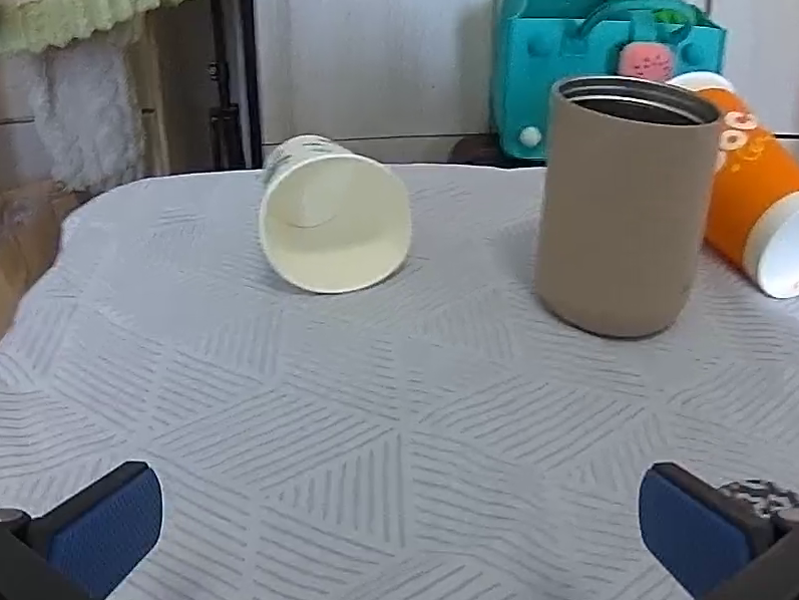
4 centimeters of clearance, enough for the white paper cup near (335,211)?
no
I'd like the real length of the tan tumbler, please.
roughly 12 centimeters
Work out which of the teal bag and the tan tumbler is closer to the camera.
the tan tumbler
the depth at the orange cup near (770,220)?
roughly 34 centimeters
